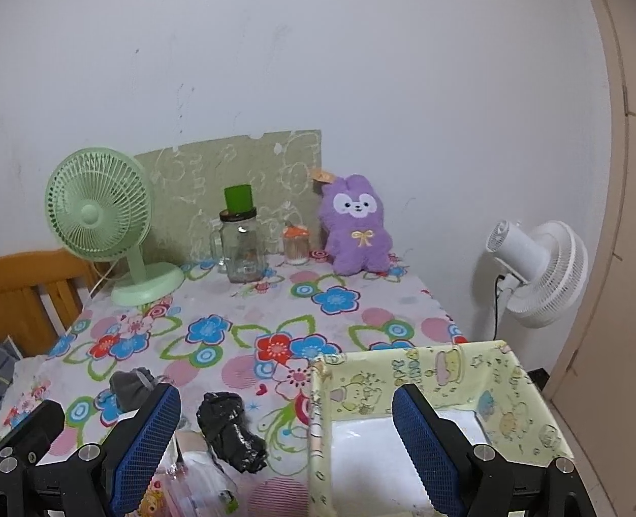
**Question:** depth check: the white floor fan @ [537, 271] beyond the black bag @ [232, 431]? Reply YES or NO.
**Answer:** YES

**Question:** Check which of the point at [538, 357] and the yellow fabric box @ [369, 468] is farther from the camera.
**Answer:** the point at [538, 357]

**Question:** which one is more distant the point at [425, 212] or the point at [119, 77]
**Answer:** the point at [425, 212]

